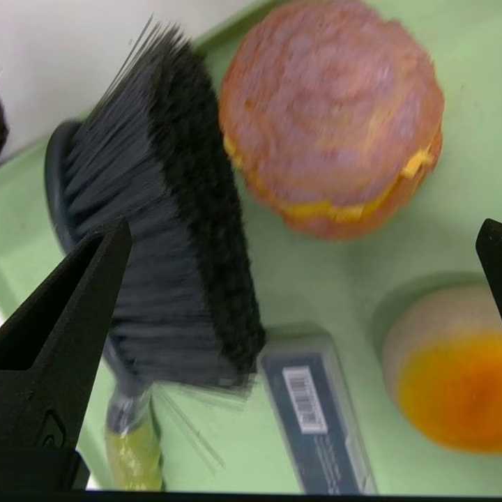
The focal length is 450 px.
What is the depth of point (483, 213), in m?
0.170
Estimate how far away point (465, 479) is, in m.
0.207
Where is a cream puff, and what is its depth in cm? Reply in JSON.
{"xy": [333, 115], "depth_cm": 12.4}
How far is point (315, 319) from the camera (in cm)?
21.0
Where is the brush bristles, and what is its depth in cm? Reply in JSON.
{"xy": [162, 229], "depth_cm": 16.6}
